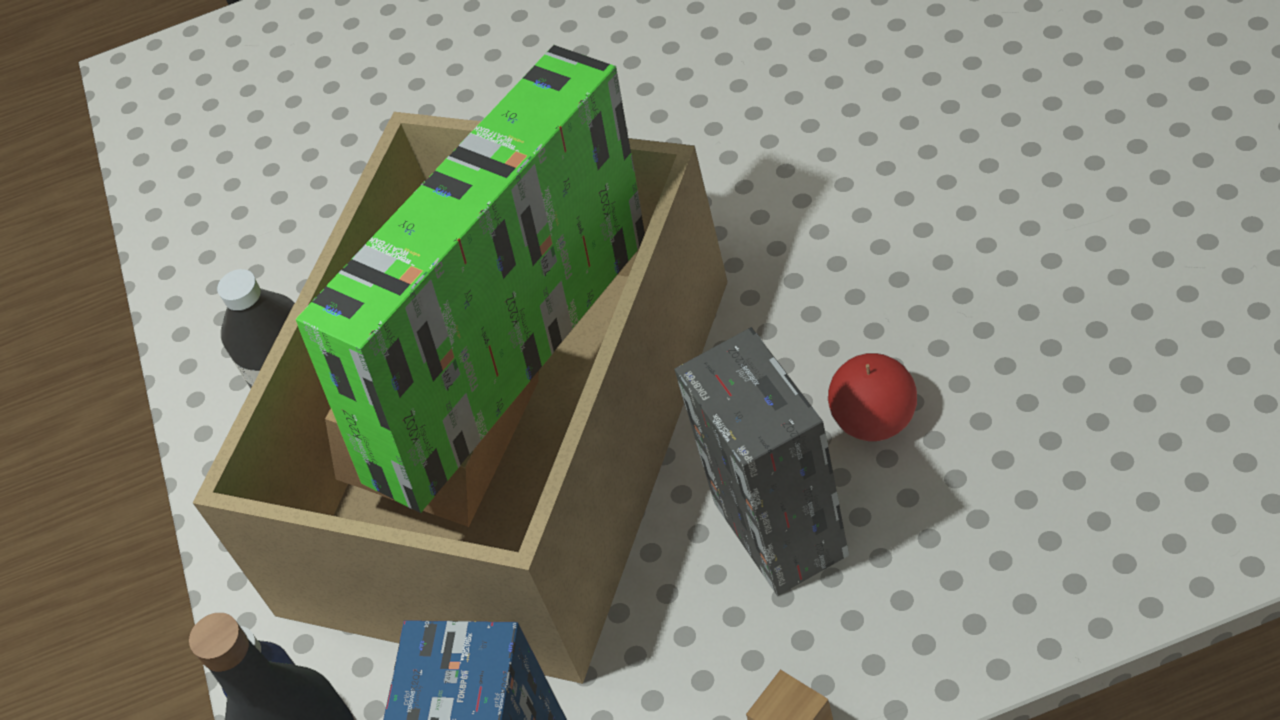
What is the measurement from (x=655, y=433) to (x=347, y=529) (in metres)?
0.27

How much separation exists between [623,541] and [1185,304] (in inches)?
18.93

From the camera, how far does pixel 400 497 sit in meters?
1.28

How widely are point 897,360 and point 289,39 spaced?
76.3 centimetres

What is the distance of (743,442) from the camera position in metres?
1.22

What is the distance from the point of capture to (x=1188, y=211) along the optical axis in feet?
4.89

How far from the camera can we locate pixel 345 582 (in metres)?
1.32

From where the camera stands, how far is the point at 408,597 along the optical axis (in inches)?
51.53

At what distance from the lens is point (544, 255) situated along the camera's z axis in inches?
51.05

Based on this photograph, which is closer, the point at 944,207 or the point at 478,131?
the point at 478,131

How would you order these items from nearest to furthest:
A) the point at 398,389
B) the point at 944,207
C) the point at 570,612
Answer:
1. the point at 398,389
2. the point at 570,612
3. the point at 944,207

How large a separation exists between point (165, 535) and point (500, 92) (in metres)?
1.01

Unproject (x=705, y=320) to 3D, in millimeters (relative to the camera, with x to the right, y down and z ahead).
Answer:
(54, -32, 1494)

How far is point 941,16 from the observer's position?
167.3cm

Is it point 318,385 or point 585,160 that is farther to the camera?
point 318,385

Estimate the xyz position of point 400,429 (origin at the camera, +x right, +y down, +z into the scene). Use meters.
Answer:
(-0.160, 0.046, 1.217)

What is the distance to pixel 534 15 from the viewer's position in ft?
5.83

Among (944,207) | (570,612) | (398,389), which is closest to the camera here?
(398,389)

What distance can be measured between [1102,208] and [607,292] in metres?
0.42

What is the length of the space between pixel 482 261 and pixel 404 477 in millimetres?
158

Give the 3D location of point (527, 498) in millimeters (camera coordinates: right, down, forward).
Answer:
(-89, 109, 1442)

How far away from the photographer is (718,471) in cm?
131.4
